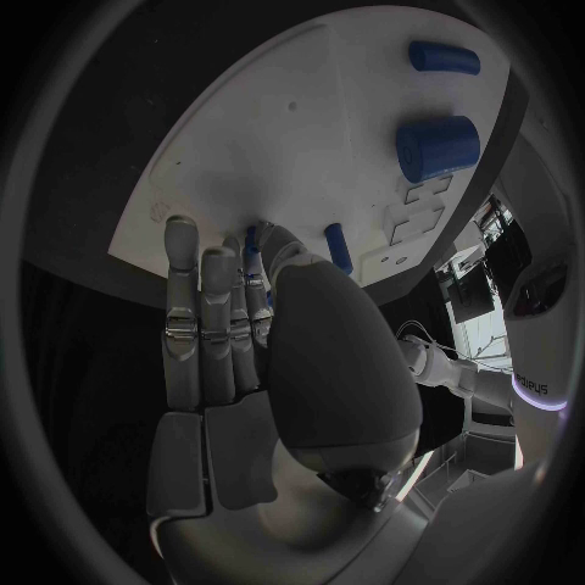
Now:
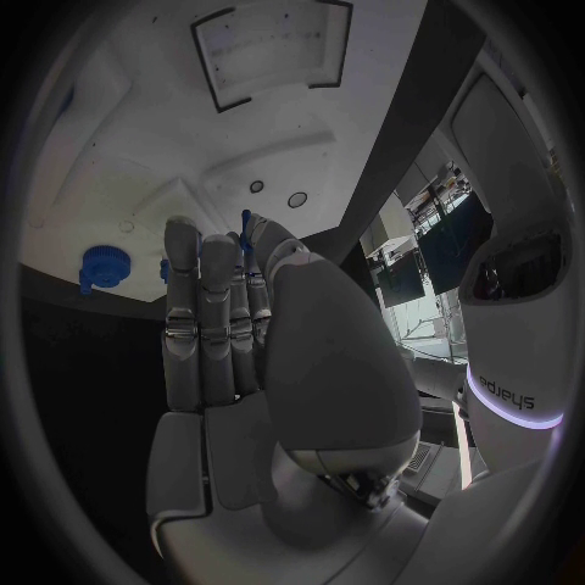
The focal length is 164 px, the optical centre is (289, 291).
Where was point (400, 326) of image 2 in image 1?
[471, 342]
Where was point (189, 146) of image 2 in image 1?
[363, 247]
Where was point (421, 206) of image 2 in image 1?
[485, 217]
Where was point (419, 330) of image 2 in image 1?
[492, 348]
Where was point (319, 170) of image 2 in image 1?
[415, 246]
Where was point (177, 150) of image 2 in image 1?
[358, 249]
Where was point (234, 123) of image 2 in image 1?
[385, 238]
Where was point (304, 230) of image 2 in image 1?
[398, 272]
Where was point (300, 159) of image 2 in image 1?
[408, 245]
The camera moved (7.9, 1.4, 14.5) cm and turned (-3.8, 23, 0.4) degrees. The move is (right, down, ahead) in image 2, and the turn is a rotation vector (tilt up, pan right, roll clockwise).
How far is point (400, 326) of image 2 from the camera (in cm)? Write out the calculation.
Match in image 1: (471, 342)
Lens distortion: too large to triangulate
Estimated depth: about 341.7 cm
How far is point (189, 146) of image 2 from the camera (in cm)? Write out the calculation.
Match in image 1: (363, 247)
Lens distortion: too large to triangulate
Estimated depth: about 8.0 cm
